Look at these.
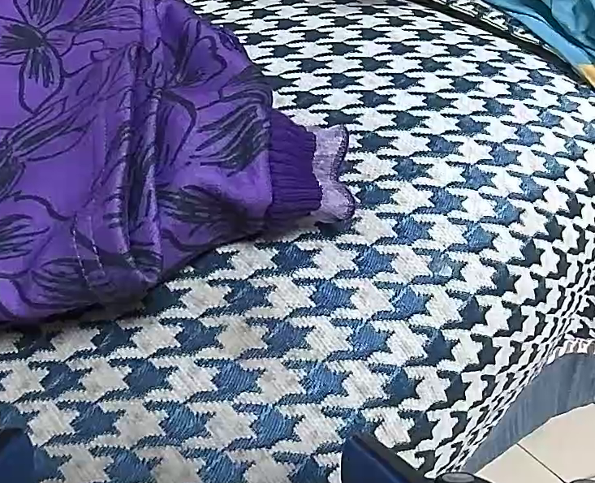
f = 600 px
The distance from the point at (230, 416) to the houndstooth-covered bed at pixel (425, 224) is 12 centimeters.
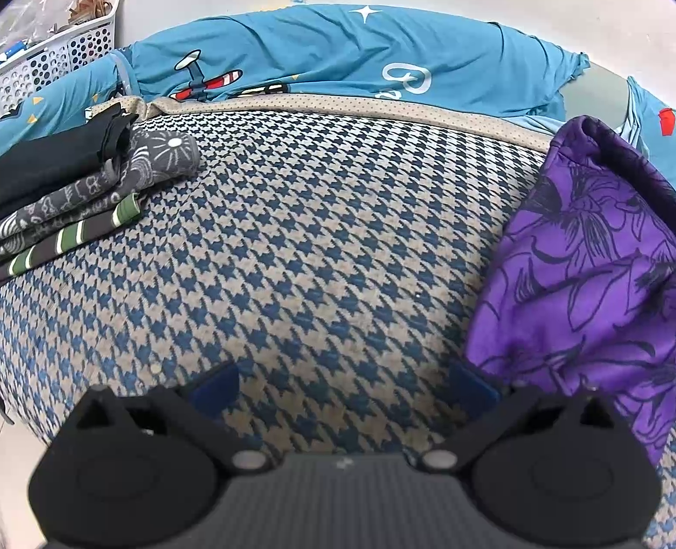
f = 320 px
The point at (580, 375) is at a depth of 11 centimeters.
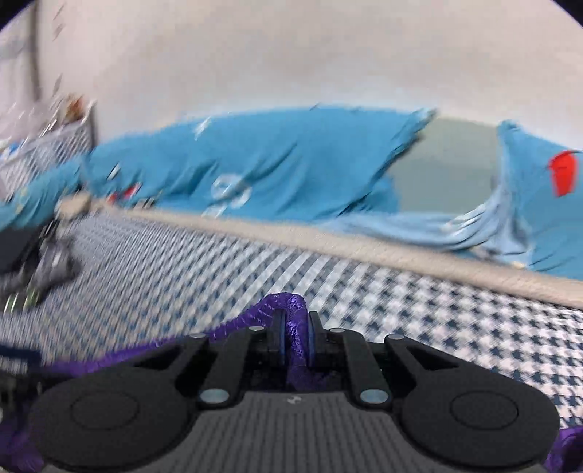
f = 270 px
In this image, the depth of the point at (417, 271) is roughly 28 centimeters.
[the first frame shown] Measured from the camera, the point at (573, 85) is 33 centimeters away.
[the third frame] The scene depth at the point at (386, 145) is 29 centimeters.
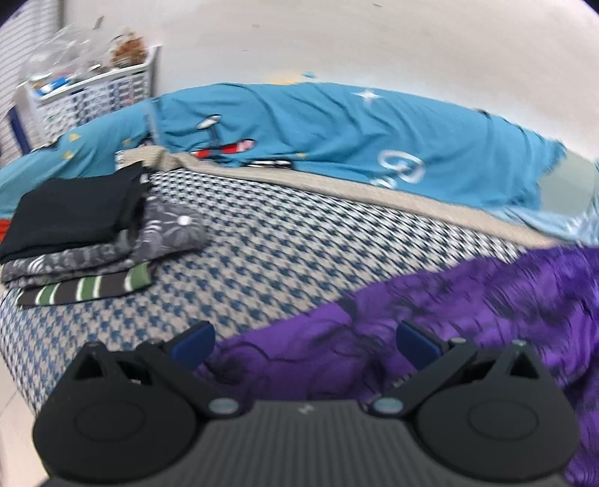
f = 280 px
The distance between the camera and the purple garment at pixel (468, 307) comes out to 21 centimeters.
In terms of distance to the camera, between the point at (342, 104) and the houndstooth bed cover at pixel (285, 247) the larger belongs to the point at (342, 104).
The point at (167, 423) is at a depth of 5 centimeters.
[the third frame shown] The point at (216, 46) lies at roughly 39 centimeters from the camera.
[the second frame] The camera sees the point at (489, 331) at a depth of 16 centimeters.
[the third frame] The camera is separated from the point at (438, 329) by 22 centimeters.
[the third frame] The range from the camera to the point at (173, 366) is 7 centimeters.
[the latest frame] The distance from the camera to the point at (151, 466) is 3 centimeters.
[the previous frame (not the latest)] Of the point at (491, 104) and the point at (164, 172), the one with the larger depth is the point at (164, 172).
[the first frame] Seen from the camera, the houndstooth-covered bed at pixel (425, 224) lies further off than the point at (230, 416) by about 6 centimeters.
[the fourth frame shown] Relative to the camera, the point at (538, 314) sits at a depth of 19 centimeters.
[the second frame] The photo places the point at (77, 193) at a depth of 24 centimeters.
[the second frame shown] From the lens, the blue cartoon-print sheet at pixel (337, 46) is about 41 centimeters away.
